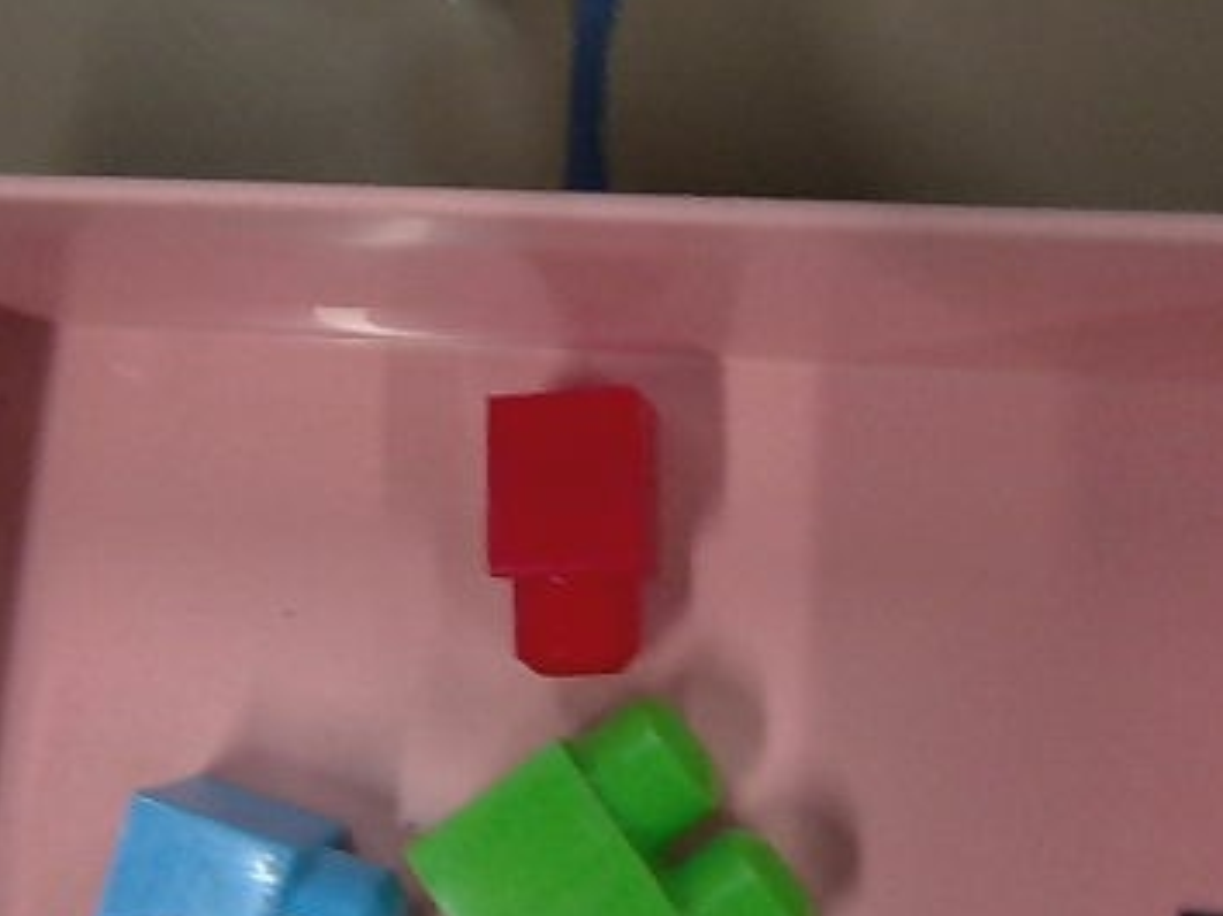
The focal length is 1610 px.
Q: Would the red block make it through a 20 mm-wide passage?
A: nope
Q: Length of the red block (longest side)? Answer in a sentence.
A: I'd say 59 mm.
